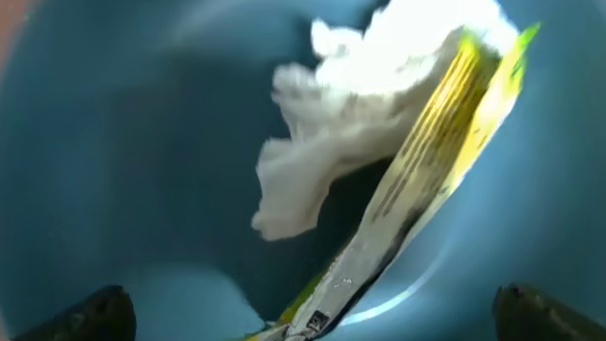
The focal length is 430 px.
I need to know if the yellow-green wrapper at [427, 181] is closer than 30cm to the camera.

Yes

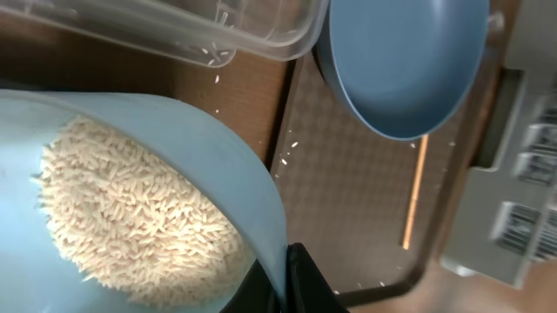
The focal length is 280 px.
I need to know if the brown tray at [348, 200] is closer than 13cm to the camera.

No

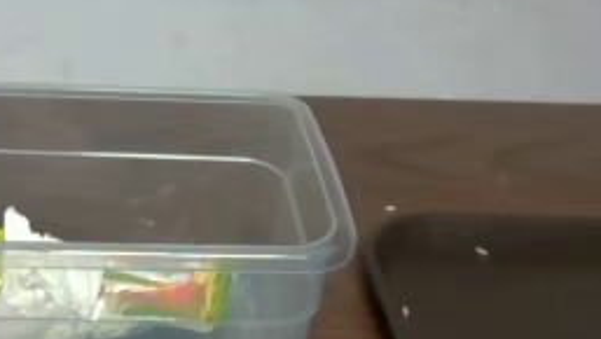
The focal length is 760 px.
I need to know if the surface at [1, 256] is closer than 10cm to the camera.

No

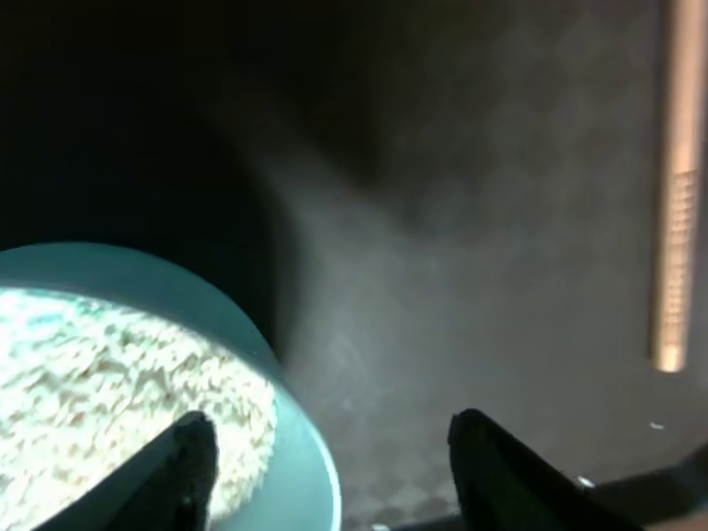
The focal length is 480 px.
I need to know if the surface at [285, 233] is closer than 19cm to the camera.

Yes

